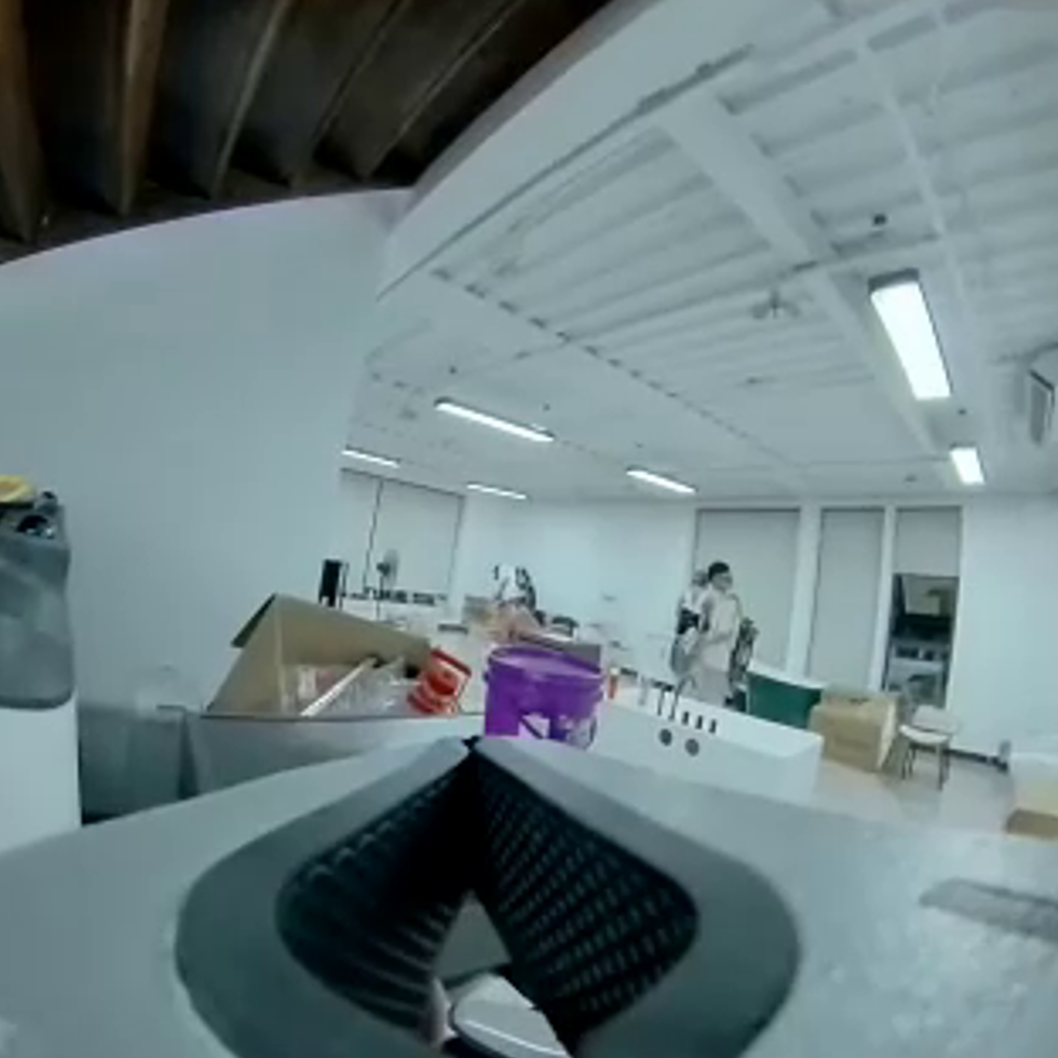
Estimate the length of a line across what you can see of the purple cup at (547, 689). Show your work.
Real span ≈ 15.7 cm
Edges: (485, 682), (603, 696)
Span in pixels = √((603 - 485)² + (696 - 682)²) = 119 px
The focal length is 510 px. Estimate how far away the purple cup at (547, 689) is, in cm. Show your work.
Depth = focal length × real span / span in pixels = 510 × 15.7 / 119 = 67.3 cm
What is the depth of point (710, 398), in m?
3.659
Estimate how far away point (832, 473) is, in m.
4.452
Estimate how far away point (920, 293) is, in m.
1.449
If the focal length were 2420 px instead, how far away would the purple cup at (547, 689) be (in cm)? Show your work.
Depth = focal length × real span / span in pixels = 2420 × 15.7 / 119 = 319.3 cm
